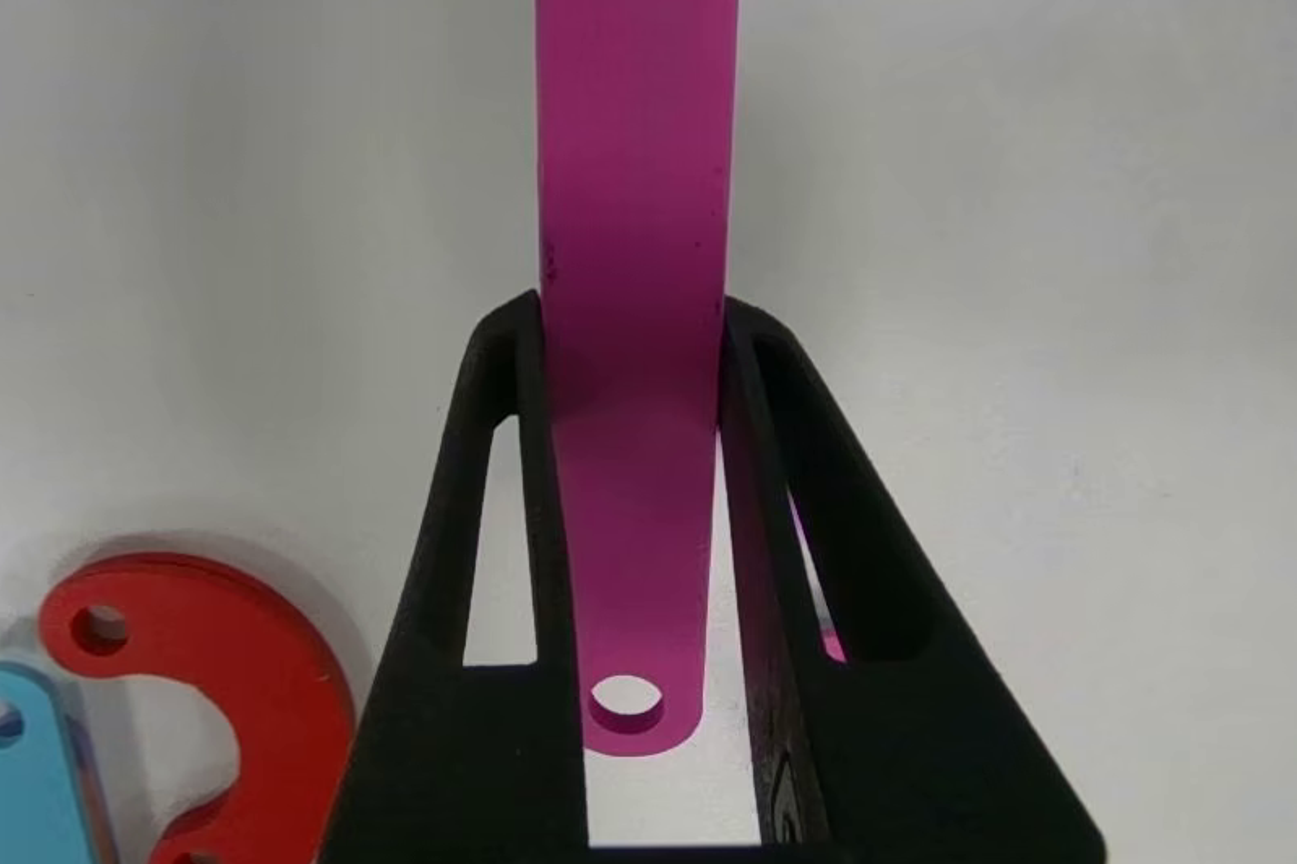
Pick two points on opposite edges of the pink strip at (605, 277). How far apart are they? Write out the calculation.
True size ≈ 1.9 cm
Edges: (541, 277), (723, 277)
Size in the image = 723 - 541 = 182 px
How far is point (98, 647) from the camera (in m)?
0.18
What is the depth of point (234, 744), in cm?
19.2
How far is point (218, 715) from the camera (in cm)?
19.0
